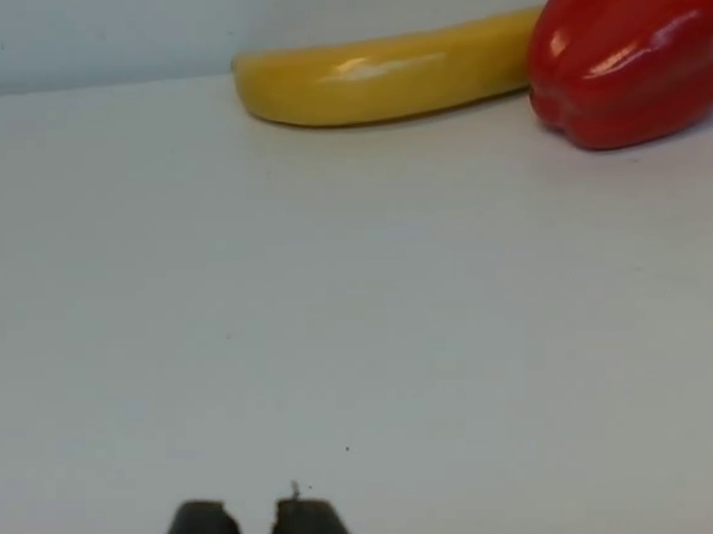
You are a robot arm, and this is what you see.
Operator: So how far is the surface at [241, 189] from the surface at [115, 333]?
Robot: It comes to 4.0 inches.
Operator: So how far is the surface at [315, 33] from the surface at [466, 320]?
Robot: It comes to 8.7 inches.
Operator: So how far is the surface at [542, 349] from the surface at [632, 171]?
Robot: It comes to 4.5 inches.
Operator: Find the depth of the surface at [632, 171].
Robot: About 17.9 inches.
